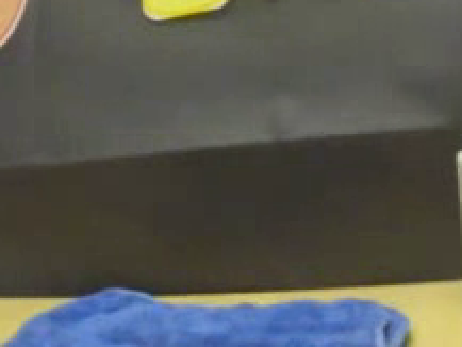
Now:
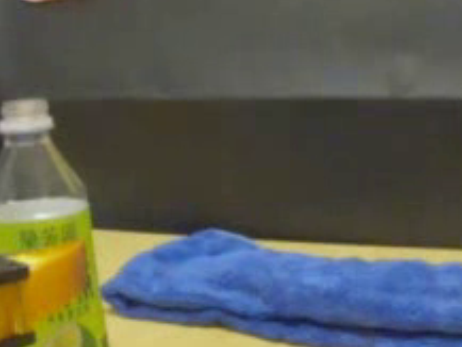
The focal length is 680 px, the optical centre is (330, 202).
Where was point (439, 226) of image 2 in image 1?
[335, 267]
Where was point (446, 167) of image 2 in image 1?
[334, 204]
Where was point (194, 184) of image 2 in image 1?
[93, 247]
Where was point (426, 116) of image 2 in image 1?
[309, 154]
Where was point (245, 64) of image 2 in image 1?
[131, 120]
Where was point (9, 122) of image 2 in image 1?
moved
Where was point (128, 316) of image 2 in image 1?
out of view
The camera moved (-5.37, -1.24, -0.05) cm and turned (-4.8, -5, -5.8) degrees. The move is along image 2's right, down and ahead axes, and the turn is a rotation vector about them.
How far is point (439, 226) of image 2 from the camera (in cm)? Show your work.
Match in image 1: (335, 267)
Lens distortion: too large to triangulate
Depth by eye ≈ 75.3 cm
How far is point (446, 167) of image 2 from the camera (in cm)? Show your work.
Match in image 1: (334, 204)
Lens distortion: too large to triangulate
Depth by eye ≈ 73.3 cm
